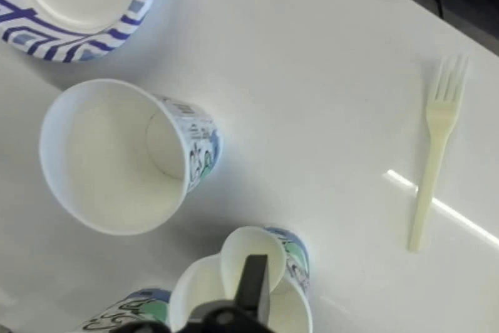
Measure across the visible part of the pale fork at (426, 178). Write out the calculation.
Real size ≈ 14.8 cm
Edges: (410, 250), (453, 58)
Apparent size = √((453 - 410)² + (250 - 58)²) = 197 px
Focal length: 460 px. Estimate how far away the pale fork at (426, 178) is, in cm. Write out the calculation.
Depth = focal length × real size / apparent size = 460 × 14.8 / 197 = 34.6 cm
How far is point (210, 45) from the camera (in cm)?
34.8
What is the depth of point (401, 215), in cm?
36.3
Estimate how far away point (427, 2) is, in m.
1.041
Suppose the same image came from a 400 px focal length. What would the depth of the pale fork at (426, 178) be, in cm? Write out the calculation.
Depth = focal length × real size / apparent size = 400 × 14.8 / 197 = 30.1 cm
